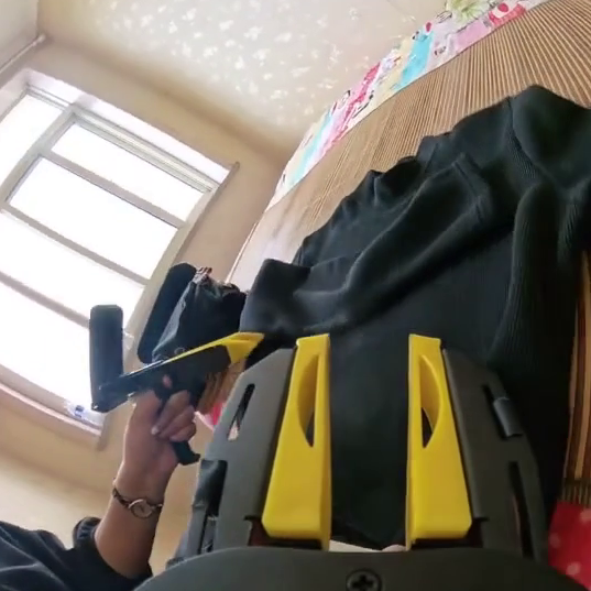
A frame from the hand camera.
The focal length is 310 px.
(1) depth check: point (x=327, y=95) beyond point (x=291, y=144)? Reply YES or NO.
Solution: NO
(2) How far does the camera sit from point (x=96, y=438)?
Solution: I'd estimate 1.67 m.
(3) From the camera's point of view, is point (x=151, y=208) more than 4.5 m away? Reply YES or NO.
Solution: NO
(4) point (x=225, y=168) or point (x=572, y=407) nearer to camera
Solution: Point (x=572, y=407), by the look of it.
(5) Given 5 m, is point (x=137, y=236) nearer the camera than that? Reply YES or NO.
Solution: YES
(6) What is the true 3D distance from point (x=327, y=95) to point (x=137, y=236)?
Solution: I get 1.61 m.
